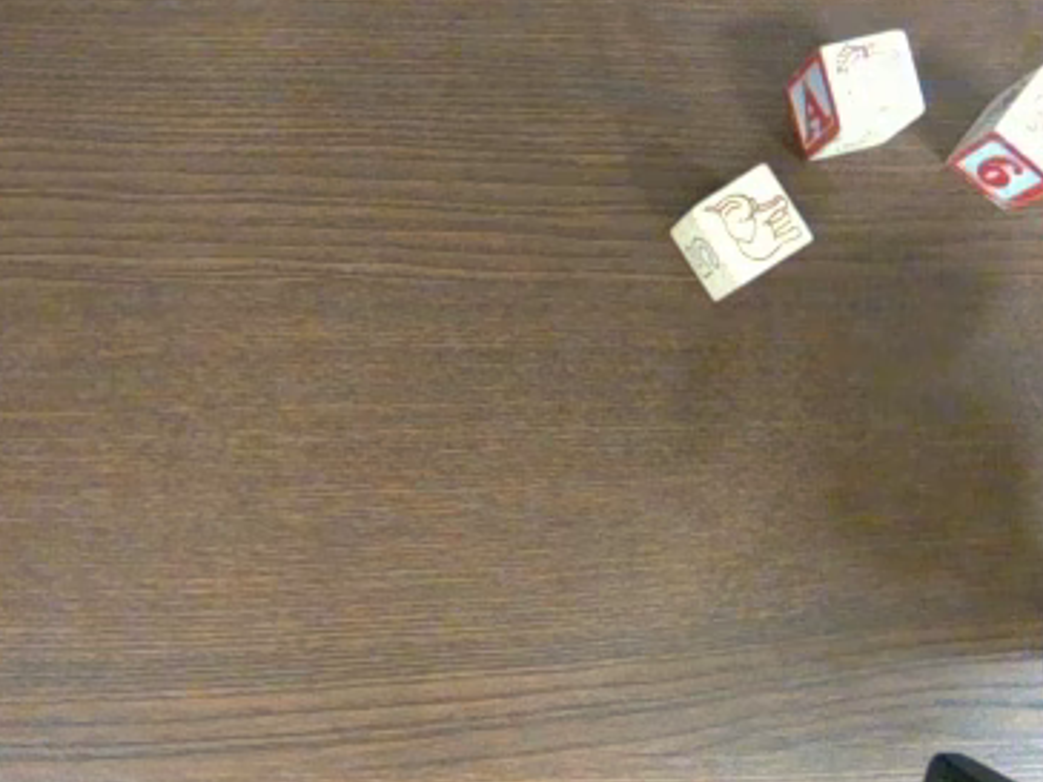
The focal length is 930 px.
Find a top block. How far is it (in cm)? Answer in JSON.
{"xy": [852, 93], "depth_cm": 30.9}
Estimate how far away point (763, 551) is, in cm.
33.4
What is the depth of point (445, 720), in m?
0.325
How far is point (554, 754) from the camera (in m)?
0.327
